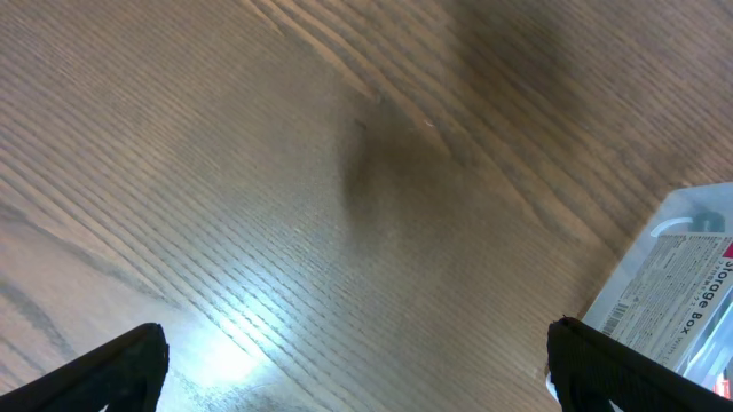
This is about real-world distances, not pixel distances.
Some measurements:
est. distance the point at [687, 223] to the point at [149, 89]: 342 millimetres
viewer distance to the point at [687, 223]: 218 millimetres
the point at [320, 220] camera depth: 242 millimetres
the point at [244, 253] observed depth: 240 millimetres
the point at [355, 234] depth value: 243 millimetres
